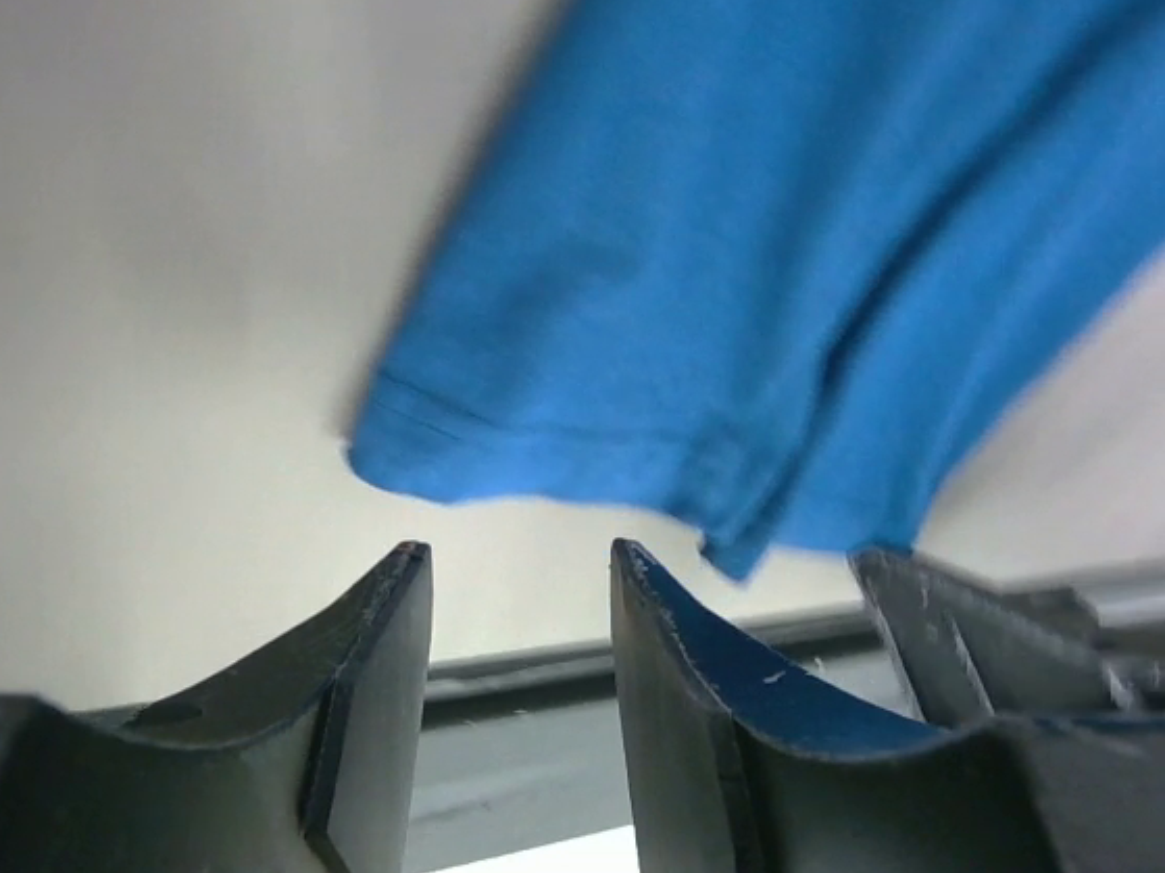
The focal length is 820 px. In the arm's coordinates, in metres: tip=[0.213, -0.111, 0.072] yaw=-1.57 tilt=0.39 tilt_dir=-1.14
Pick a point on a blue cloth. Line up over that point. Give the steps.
Blue cloth: at (801, 201)
Going straight down, the gripper lands at: (436, 388)
Gap right in the picture: about 0.091 m
Gap up in the picture: about 0.031 m
Picture right, in the arm's axes = (cos(yaw), sin(yaw)) = (cos(-1.57), sin(-1.57)) = (0.001, -1.000)
Picture up, in the arm's axes = (-sin(yaw), cos(yaw)) = (1.000, 0.001)
Move = gap right * picture right + gap up * picture up = 0.091 * (0.001, -1.000) + 0.031 * (1.000, 0.001) = (0.031, -0.091) m
Target = tip + move = (0.213, -0.111) + (0.031, -0.091) = (0.244, -0.202) m
Length of the move = sqrt(0.031^2 + (-0.091)^2) = 0.096 m
Lined up already (within 0.02 m)? 0.096 >= 0.02, so no
